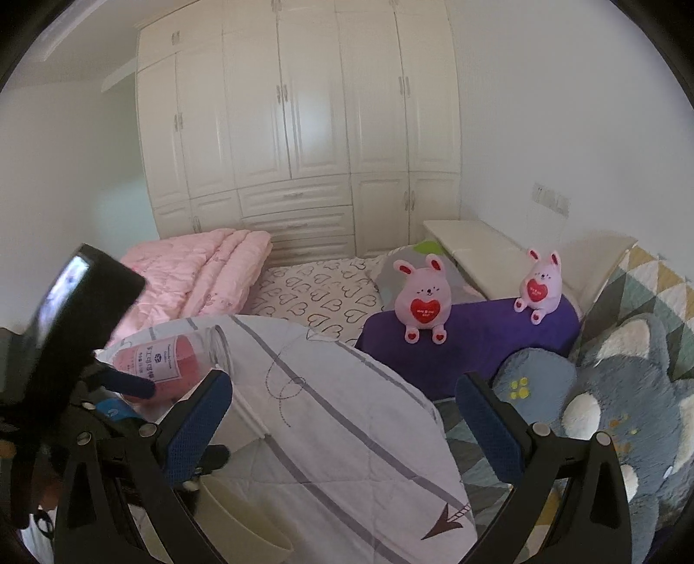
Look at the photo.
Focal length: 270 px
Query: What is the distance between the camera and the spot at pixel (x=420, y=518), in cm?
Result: 13.5
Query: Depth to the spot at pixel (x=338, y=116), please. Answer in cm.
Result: 141.8
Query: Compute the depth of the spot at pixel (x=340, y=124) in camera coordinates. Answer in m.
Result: 1.448
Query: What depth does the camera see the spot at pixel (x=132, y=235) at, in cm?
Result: 222.2
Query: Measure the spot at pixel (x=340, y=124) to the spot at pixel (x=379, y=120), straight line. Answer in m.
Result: 0.249
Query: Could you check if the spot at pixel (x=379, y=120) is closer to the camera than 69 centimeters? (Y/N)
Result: N.
